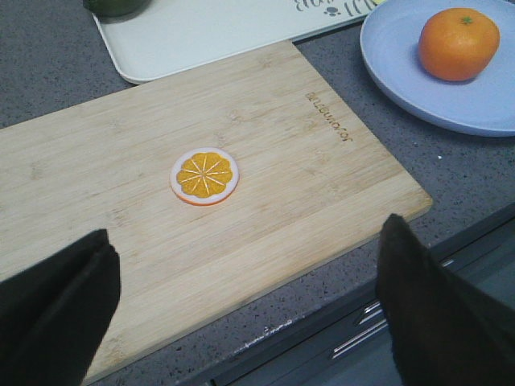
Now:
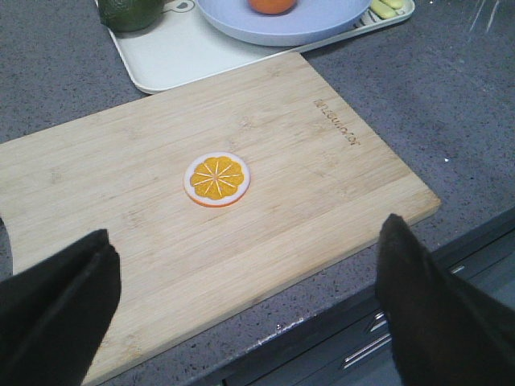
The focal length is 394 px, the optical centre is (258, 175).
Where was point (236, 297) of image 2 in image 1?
[224, 300]
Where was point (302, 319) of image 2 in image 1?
[290, 321]
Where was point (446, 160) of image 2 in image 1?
[439, 157]
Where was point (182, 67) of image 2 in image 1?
[169, 56]
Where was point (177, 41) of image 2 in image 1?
[165, 27]
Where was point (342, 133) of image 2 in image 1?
[334, 129]
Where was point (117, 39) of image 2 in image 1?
[102, 24]
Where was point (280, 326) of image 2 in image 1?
[268, 329]
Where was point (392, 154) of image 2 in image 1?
[384, 151]
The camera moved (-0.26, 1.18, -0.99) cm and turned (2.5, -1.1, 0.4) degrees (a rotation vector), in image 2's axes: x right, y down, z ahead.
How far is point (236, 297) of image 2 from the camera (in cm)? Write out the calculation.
Match in image 1: (224, 300)
Lens distortion: small
Without the rotation = (224, 300) rotated by (-2.5, 1.1, -0.4) degrees = (232, 319)
Disparity in y = 319 − 297 = 22 px
Pixels from centre = 319 − 175 = 144 px
Depth = (focal length × move down − pixels from centre × move ahead) / disparity = (394 × 1.18 − 144 × (-0.99)) / 22 = (464.92 − (-142.56)) / 22 = 607.48 / 22 = 27.6 cm
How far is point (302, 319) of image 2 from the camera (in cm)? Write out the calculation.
Match in image 1: (290, 321)
Lens distortion: small
Without the rotation = (290, 321) rotated by (-2.5, 1.1, -0.4) degrees = (299, 341)
Disparity in y = 341 − 319 = 22 px
Pixels from centre = 341 − 175 = 166 px
Depth = (focal length × move down − pixels from centre × move ahead) / disparity = (394 × 1.18 − 166 × (-0.99)) / 22 = (464.92 − (-164.34)) / 22 = 629.26 / 22 = 28.6 cm
